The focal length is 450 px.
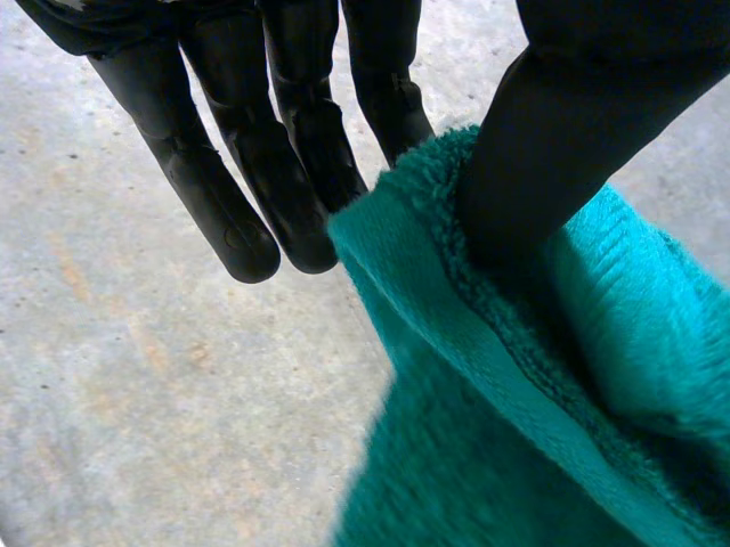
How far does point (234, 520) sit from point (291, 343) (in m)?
0.27

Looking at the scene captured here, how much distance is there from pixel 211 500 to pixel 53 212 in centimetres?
47.2

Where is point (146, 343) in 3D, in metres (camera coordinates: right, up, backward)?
(-0.317, -0.096, -0.644)

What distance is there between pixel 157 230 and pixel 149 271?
0.202 feet

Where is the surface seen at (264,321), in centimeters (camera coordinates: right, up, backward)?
(-15.7, -6.9, -69.1)

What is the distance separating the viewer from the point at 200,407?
25.92 inches

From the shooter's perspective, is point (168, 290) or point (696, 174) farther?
point (696, 174)

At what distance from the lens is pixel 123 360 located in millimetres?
634

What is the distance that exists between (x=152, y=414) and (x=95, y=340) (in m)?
0.13

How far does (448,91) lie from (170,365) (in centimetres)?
65.1

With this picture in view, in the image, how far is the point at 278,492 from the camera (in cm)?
68.2

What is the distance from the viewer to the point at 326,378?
0.71m

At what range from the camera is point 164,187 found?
665 millimetres

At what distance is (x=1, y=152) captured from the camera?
0.61 m

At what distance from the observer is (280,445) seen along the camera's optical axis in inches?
27.05

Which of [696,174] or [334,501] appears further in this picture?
[696,174]

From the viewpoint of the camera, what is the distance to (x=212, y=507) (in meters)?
0.66

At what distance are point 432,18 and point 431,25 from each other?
0.045 feet

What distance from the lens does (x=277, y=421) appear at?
68.8 centimetres

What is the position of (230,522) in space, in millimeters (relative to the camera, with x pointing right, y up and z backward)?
(-201, -365, -661)

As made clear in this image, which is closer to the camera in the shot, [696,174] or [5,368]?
[5,368]
